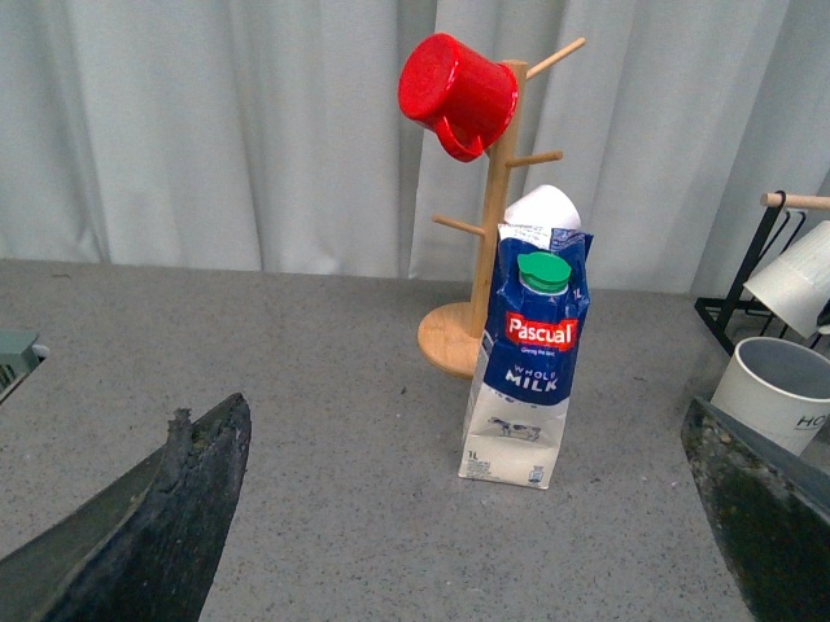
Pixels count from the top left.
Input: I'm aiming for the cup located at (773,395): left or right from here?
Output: right
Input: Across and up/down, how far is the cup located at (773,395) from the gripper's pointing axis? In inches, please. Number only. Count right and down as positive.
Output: (10.6, 7.3)
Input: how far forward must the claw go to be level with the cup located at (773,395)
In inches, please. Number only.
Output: 9.3
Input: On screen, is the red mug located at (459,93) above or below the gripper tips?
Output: above
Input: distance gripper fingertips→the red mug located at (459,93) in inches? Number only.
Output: 13.0
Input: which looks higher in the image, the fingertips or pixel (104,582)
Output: the fingertips
